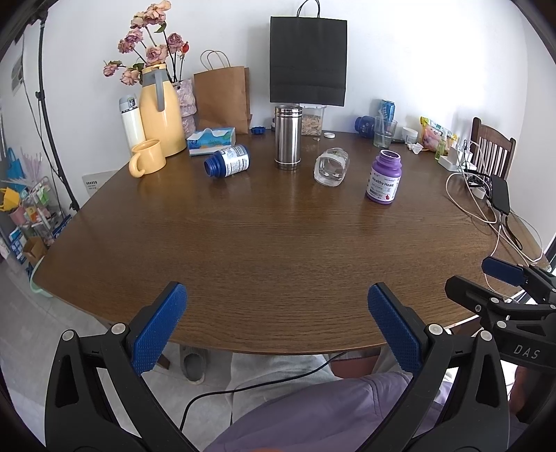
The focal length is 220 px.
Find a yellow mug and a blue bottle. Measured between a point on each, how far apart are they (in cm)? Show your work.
Yellow mug: pixel (147, 162), depth ≈ 49.4 cm
Blue bottle: pixel (228, 162), depth ≈ 43.9 cm
Offset in the image plane ≈ 25.2 cm
Depth offset = 49.4 − 43.9 = 5.5 cm
Distance = √(offset in the image plane² + depth offset²) = √(25.2² + 5.5²) = 25.8 cm
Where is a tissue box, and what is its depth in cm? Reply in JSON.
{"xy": [210, 141], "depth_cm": 55.8}
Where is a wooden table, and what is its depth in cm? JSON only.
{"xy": [271, 243], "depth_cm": 31.3}
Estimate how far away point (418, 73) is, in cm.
57.8
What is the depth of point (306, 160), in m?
0.54
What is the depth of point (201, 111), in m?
0.72
